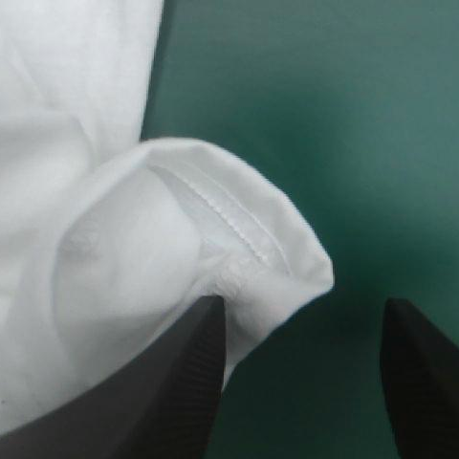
the move, not forward, that aims the claw at the white cloth @ (118,229)?
a) 4.7 cm right; 2.6 cm down b) 4.7 cm left; 2.6 cm up c) 4.7 cm right; 2.6 cm up d) 4.7 cm left; 2.6 cm down
b
Can you tell how far the white cloth @ (118,229) is from the camera?
a) 11.9 cm b) 27.8 cm c) 7.8 cm d) 18.2 cm
a
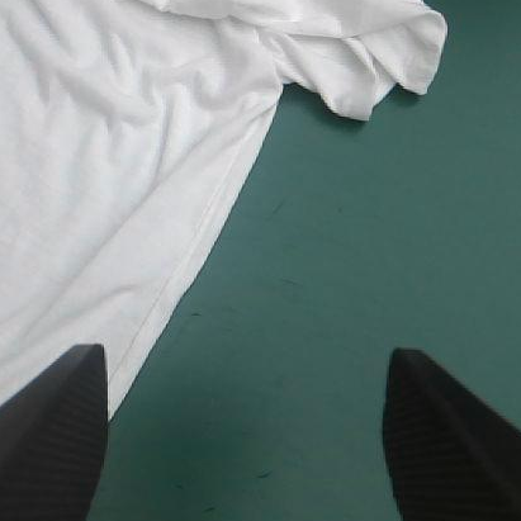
the move, not forward, that aims the claw at the white cloth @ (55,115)?
a) 11.1 cm left; 0.4 cm up b) 11.1 cm right; 0.4 cm up
a
Can you tell how far the white cloth is from the camera?
a) 19.5 cm b) 10.3 cm c) 36.6 cm d) 5.5 cm
c
